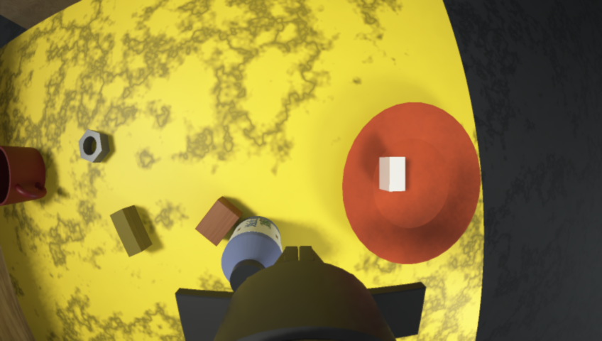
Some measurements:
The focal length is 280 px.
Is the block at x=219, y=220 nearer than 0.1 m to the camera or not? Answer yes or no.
no
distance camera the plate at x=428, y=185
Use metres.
0.342 m
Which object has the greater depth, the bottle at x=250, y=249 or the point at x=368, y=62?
the point at x=368, y=62
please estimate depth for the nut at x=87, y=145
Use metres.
0.289 m
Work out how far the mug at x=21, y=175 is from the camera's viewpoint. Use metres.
0.236 m
